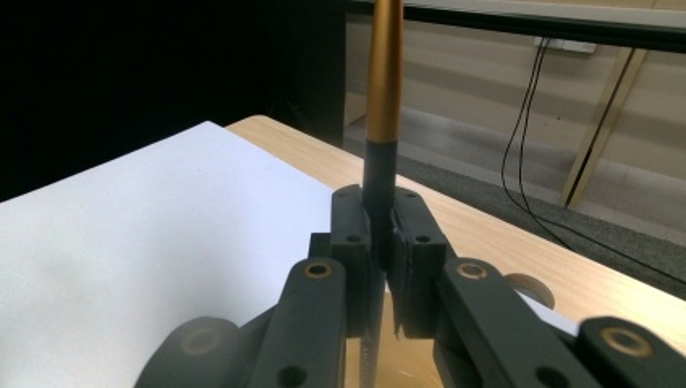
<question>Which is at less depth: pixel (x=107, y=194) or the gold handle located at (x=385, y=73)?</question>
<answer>The gold handle located at (x=385, y=73).</answer>
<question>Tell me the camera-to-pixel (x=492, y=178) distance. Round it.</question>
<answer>1.60 meters.</answer>
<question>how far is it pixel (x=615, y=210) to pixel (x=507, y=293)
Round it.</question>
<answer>1.65 meters.</answer>
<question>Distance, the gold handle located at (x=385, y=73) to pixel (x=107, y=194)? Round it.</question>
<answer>0.49 meters.</answer>
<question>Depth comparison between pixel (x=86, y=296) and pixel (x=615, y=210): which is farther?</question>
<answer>Pixel (x=615, y=210).</answer>
